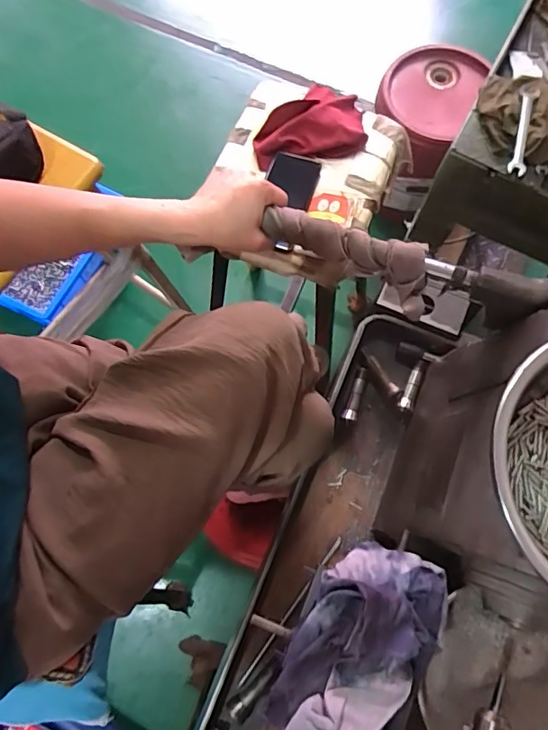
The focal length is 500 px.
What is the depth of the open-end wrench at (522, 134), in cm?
73.9
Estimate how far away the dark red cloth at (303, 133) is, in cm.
77.1
